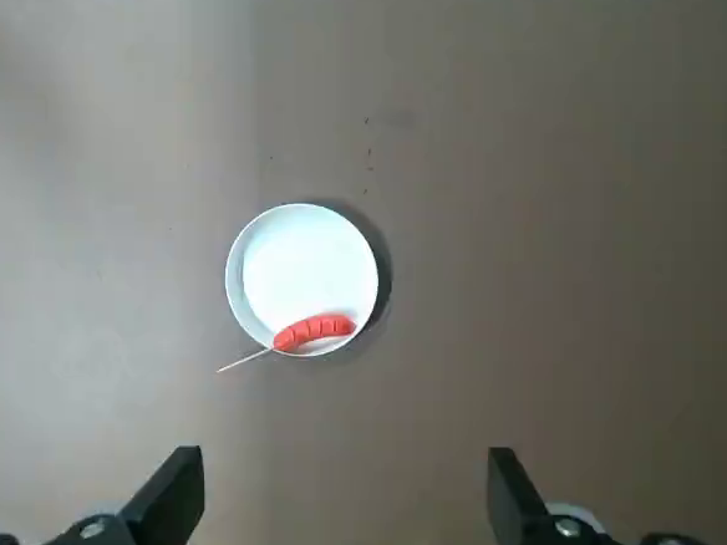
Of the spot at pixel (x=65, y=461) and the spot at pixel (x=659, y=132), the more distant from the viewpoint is the spot at pixel (x=65, y=461).
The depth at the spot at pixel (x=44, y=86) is 60 centimeters.
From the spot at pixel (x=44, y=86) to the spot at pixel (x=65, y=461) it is 48 centimeters.
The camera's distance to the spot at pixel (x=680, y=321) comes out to 57 centimeters.
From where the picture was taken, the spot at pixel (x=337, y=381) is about 61 centimeters away.
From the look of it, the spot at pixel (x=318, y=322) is 58 centimeters from the camera.
